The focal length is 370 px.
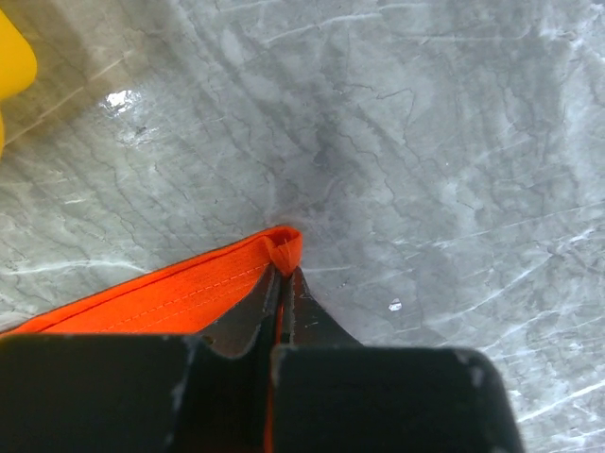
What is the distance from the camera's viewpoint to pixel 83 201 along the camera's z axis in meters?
0.127

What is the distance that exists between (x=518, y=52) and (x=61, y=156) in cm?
15.2

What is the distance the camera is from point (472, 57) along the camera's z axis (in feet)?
0.389

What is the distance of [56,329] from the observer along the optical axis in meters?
0.153

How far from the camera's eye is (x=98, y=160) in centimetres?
12.1

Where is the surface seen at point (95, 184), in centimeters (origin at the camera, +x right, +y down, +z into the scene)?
(-7.0, -1.5, 12.5)

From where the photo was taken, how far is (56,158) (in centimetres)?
11.9

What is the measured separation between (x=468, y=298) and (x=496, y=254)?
0.026 m

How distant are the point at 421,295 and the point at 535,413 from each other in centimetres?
14.8

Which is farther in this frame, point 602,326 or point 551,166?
point 602,326

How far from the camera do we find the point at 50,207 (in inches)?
4.99

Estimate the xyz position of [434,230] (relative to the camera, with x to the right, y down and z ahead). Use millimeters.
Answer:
(55, 1, 152)

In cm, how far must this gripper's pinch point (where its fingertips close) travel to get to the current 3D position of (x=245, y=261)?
1.7

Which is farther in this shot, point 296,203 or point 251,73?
point 296,203

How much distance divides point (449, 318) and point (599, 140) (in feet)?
0.319

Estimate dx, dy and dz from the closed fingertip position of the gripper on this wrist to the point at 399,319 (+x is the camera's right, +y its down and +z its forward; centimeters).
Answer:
(5.3, 2.6, 2.7)

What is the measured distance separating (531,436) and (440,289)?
0.170m

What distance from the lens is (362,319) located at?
0.567ft

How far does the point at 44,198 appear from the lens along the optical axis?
0.410ft

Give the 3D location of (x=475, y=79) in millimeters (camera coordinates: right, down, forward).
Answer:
(58, -50, 122)

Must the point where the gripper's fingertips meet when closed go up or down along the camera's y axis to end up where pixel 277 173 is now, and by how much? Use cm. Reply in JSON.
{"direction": "up", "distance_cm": 3.7}

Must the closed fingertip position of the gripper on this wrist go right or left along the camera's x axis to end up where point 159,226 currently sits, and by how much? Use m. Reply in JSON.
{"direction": "left", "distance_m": 0.046}

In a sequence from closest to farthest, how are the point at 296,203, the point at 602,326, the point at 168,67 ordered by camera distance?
the point at 168,67 → the point at 296,203 → the point at 602,326

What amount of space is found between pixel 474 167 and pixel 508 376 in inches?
5.56

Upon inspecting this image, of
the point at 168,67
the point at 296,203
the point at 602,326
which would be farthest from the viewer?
the point at 602,326

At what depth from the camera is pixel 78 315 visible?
151 millimetres

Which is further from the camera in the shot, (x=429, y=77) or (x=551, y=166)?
(x=551, y=166)
